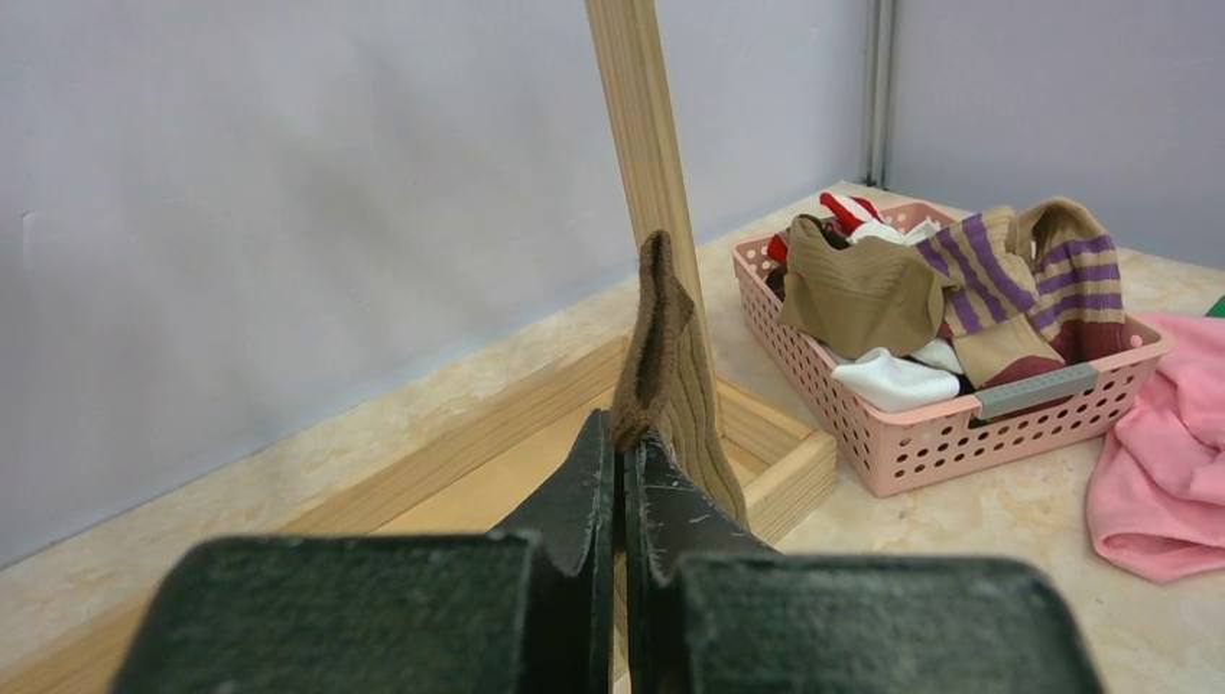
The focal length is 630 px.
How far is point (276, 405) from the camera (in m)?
0.62
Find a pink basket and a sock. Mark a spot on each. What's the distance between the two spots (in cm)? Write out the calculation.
Pink basket: pixel (912, 448), depth ≈ 40.3 cm
Sock: pixel (899, 383), depth ≈ 37.9 cm
Gap across the image ≈ 4.8 cm
Depth gap = 40.3 − 37.9 = 2.4 cm
Total distance = √(gap across the image² + depth gap²) = √(4.8² + 2.4²) = 5.4 cm
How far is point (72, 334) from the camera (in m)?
0.51
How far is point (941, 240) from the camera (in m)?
0.45
